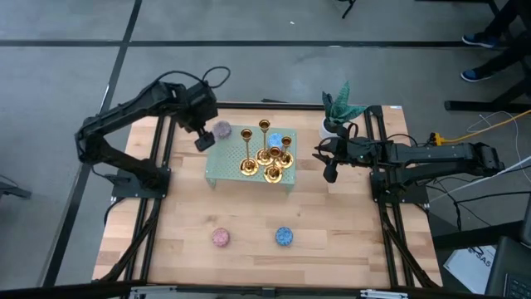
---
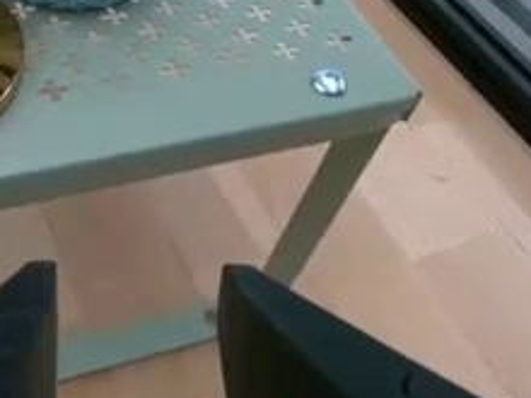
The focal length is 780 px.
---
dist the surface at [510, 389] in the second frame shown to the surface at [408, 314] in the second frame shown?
Estimated: 4.4 cm.

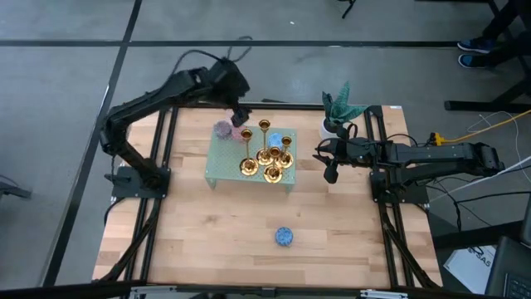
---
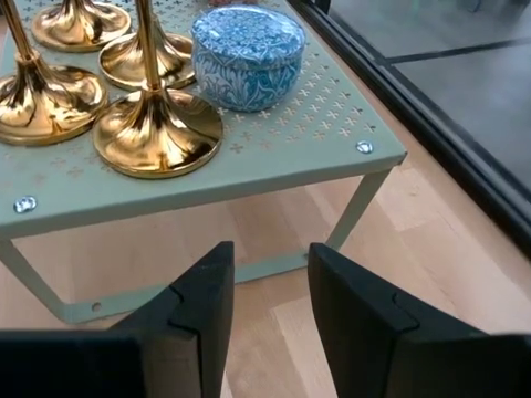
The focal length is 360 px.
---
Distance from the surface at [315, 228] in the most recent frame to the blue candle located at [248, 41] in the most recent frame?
Somewhere around 18.9 cm.

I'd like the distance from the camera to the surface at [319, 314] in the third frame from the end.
Around 9.1 cm.

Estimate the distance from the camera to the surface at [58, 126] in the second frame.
Depth: 17.7 cm.

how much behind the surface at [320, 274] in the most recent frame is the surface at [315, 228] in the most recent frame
23.5 cm more distance.

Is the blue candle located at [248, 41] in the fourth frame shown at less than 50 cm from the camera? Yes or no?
yes

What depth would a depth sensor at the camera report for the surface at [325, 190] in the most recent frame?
That's 35.9 cm.

